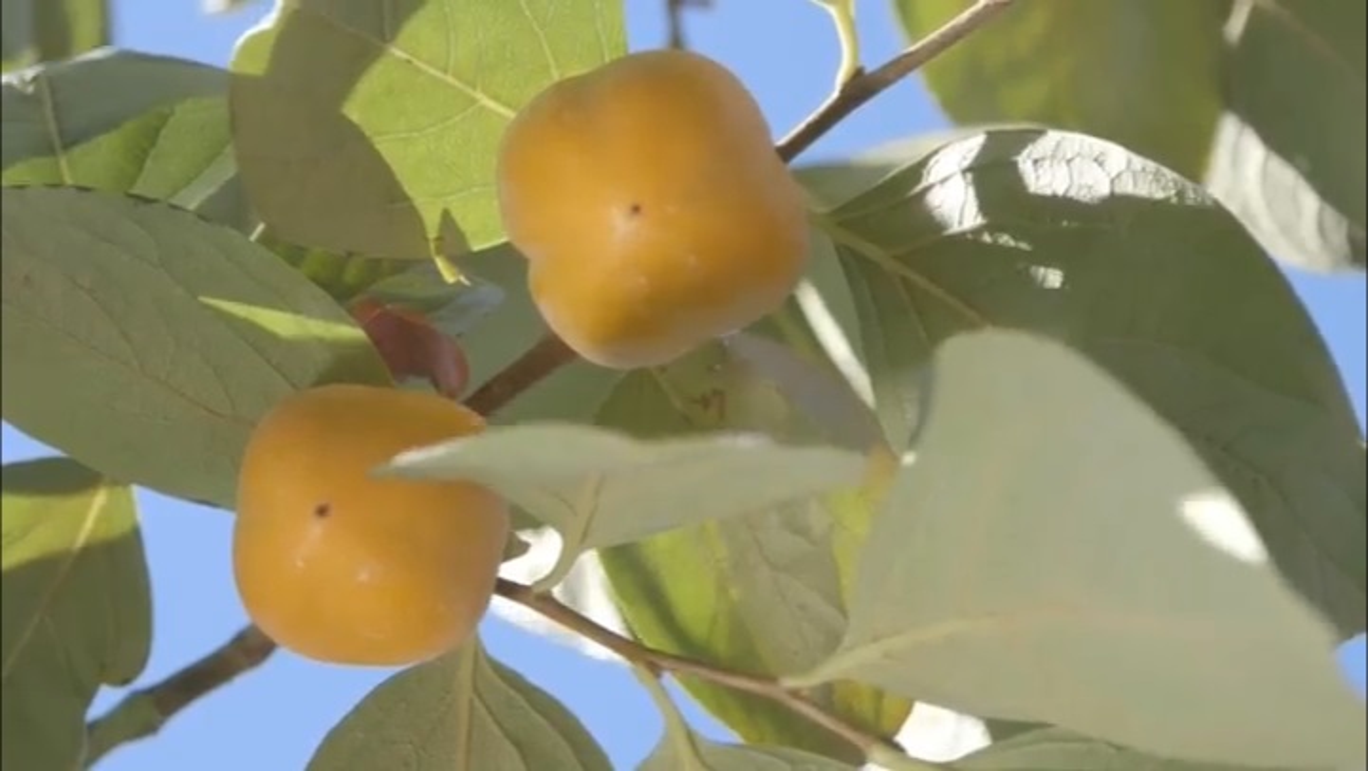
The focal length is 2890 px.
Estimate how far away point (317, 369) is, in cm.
65.7
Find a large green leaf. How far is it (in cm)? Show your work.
Pixel: (1124, 316)
Endpoints: (892, 175), (1367, 483)
Apparent span = √((1367 - 892)² + (483 - 175)²) = 566 px
Actual span ≈ 13.9 cm
Depth = focal length × actual span / apparent span = 2890 × 13.9 / 566 = 71.0 cm
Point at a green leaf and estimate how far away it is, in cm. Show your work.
Pixel: (628, 477)
Endpoints: (386, 470), (856, 481)
Apparent span = √((856 - 386)² + (481 - 470)²) = 470 px
Actual span ≈ 8.9 cm
Depth = focal length × actual span / apparent span = 2890 × 8.9 / 470 = 54.7 cm
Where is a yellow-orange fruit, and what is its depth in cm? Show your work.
Pixel: (649, 209)
Endpoints: (573, 76), (721, 331)
Apparent span = √((721 - 573)² + (331 - 76)²) = 295 px
Actual span ≈ 6.4 cm
Depth = focal length × actual span / apparent span = 2890 × 6.4 / 295 = 62.7 cm
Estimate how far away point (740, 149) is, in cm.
62.9
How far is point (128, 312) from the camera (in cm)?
63.0
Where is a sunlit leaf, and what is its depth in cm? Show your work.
Pixel: (746, 553)
Endpoints: (704, 348), (795, 747)
Apparent span = √((795 - 704)² + (747 - 348)²) = 409 px
Actual span ≈ 11.1 cm
Depth = focal length × actual span / apparent span = 2890 × 11.1 / 409 = 78.4 cm
